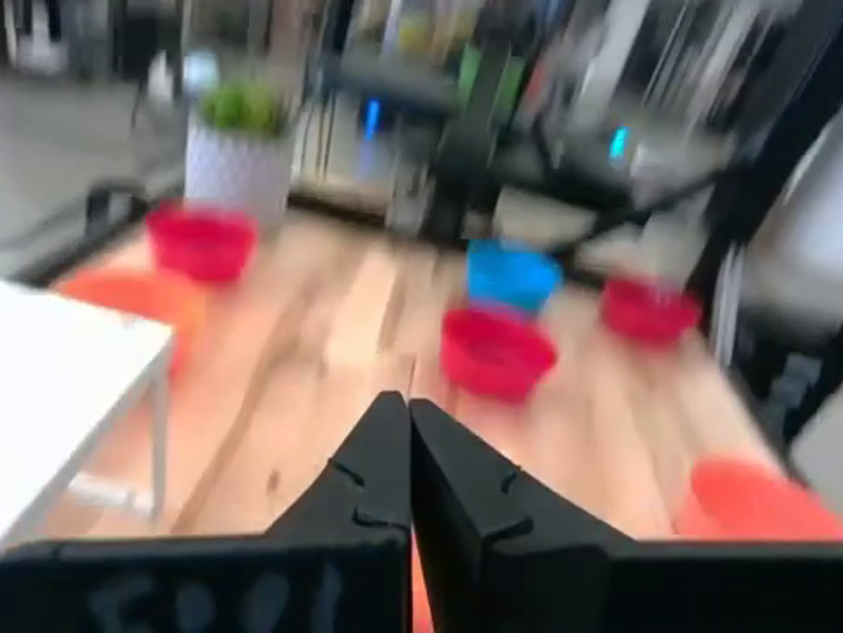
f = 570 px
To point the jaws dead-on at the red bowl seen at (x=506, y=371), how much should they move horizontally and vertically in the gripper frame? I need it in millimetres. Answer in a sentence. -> The gripper should go 107 mm to the right and 141 mm down.
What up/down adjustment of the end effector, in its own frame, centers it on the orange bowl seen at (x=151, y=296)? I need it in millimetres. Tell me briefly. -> Shift 88 mm down.
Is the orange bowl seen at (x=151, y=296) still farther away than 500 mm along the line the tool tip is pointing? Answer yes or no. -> No.
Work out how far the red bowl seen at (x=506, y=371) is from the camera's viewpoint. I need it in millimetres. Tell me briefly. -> It's 464 mm away.
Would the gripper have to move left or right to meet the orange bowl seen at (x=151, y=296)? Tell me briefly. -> For the orange bowl seen at (x=151, y=296), it's left.
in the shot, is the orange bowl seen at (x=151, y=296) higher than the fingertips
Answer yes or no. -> Yes.
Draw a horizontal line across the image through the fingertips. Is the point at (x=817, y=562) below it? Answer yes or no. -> Yes.
